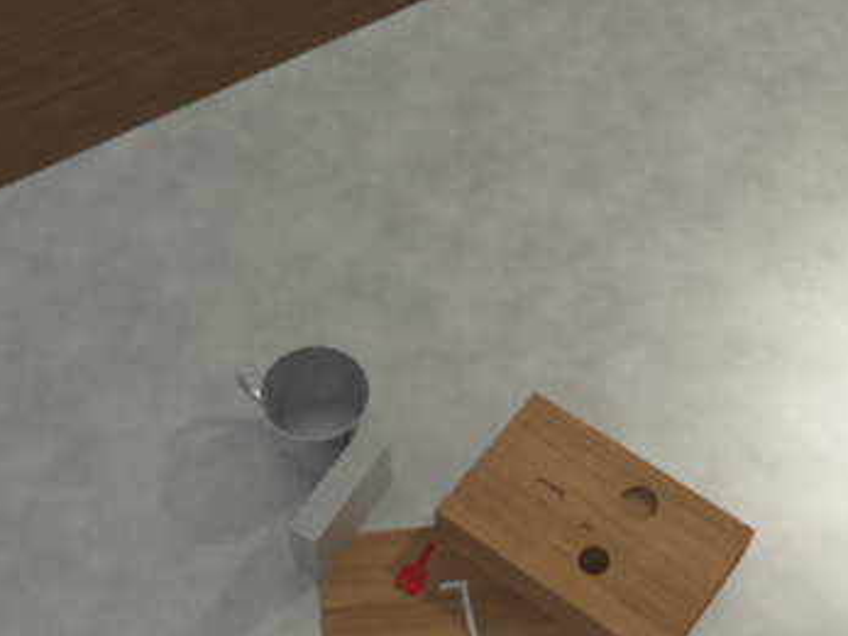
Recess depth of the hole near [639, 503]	0.9 centimetres
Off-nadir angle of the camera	34 deg
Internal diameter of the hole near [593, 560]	2.7 centimetres
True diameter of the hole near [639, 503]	3.3 centimetres
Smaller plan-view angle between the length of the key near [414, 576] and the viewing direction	29 deg
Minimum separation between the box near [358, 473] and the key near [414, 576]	5.0 centimetres
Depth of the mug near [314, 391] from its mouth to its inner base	7.6 centimetres
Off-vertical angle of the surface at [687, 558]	90 deg
